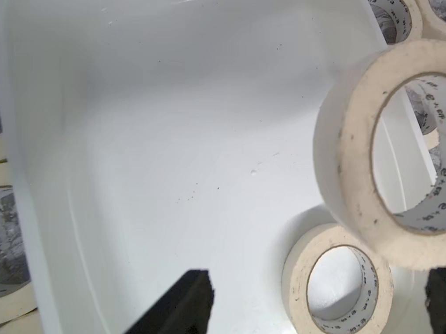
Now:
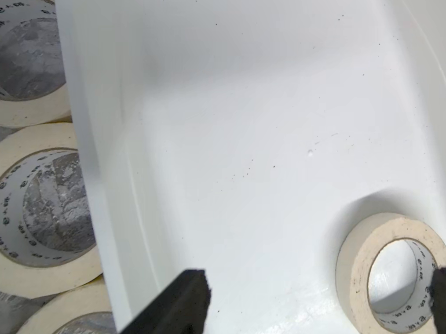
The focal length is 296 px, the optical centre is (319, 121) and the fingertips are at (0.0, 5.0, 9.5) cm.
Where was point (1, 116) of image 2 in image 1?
out of view
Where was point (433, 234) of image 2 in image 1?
[368, 240]
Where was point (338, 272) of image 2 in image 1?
[283, 283]
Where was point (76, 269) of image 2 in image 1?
[18, 299]
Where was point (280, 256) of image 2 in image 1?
[226, 273]
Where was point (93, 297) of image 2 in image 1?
[34, 325]
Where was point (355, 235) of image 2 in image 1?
[298, 247]
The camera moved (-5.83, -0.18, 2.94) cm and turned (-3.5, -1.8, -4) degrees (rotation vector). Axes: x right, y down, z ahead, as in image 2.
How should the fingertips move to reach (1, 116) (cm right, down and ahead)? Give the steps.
In image 1: out of view, so can't triangulate
Depth ≈ 21.6 cm
Right of the camera ≈ -23.3 cm
Down from the camera ≈ -0.2 cm
From the fingertips = (right, down, depth) - fingertips = (-23.3, -0.2, 21.6) - (0.0, 5.0, 9.5) = (-23.3, -5.2, 12.1) cm
Between the fingers? no
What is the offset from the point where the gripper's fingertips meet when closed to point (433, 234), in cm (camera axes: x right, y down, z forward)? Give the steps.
In image 1: (368, 240)
Lens distortion: small
With the camera's turn undone = (368, 240) rotated by (3.5, 1.8, 4) degrees = (369, 223)
Shift in x = 369 - 433 = -64 px
Pixels from centre = 369 - 319 = 50 px
Depth = (focal length × move right - pixels from centre × move ahead) / shift = (296 × (-5.83) - 50 × 2.94) / (-64) = (-1725.68 - 147) / (-64) = -1872.68 / (-64) = 29.3 cm
Right of the camera ≈ 11.3 cm
Down from the camera ≈ 10.6 cm
From the fingertips = (right, down, depth) - fingertips = (11.3, 10.6, 29.3) - (0.0, 5.0, 9.5) = (11.3, 5.6, 19.8) cm
Between the fingers? no
